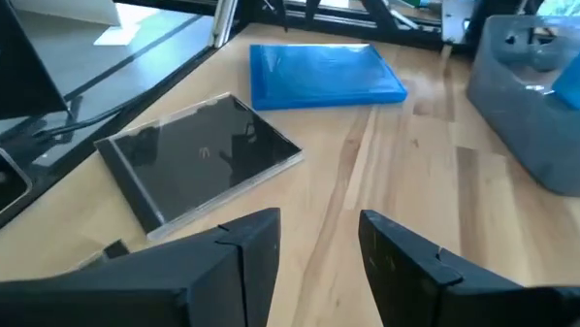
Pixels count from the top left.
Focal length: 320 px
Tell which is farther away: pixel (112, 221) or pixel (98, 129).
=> Pixel (98, 129)
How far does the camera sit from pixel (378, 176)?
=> 0.263 m
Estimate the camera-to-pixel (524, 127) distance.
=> 0.267 m
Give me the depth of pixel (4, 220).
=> 0.223 m
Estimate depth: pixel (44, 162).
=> 0.251 m
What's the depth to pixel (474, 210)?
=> 0.237 m
